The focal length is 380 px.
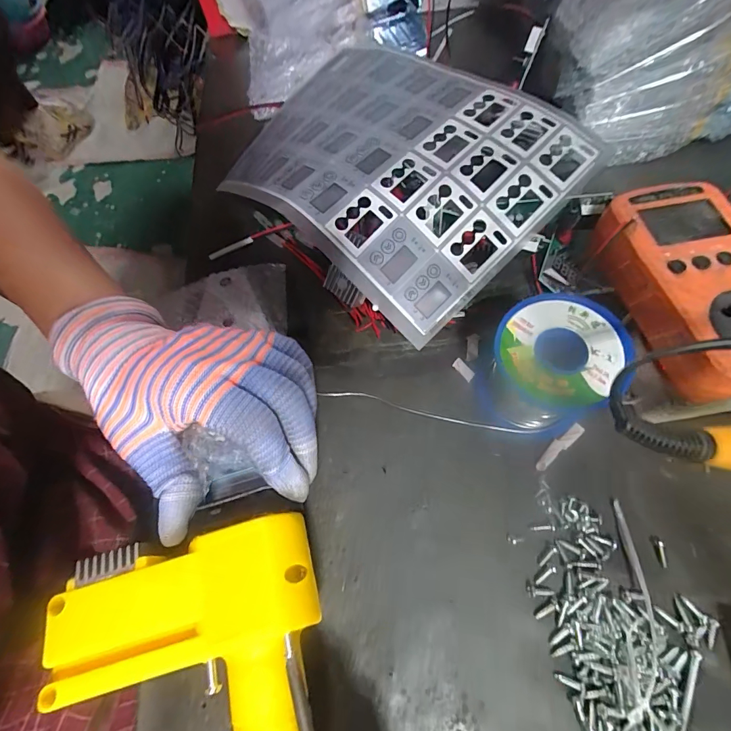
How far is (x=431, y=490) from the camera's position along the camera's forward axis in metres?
0.231

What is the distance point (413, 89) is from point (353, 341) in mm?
198

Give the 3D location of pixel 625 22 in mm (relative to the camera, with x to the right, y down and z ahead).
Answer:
(176, -232, 257)

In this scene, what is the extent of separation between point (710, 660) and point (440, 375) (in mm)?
198

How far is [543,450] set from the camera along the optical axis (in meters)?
0.233

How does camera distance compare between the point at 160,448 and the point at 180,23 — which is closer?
the point at 160,448

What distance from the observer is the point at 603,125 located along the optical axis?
0.311m

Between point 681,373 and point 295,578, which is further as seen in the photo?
point 681,373

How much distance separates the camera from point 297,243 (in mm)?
312

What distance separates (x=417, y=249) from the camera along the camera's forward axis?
0.245 m

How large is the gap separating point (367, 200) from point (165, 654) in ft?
0.857

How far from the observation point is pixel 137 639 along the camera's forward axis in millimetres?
164

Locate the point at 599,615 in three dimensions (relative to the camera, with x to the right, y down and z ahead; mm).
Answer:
(121, 130, 197)

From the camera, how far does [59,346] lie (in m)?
0.205

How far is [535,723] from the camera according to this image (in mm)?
184

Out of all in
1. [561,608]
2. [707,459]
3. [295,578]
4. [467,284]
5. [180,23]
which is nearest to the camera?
[707,459]

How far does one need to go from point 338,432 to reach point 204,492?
0.277 feet

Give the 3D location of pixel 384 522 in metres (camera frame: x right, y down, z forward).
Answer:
(0.011, 0.093, 0.225)

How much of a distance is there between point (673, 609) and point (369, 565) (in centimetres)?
16.0

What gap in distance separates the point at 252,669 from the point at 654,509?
227 mm

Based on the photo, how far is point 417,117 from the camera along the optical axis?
27.1cm

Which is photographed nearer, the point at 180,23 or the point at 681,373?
the point at 681,373

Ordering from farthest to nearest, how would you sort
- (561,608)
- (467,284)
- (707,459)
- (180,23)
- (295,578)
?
1. (180,23)
2. (467,284)
3. (561,608)
4. (295,578)
5. (707,459)
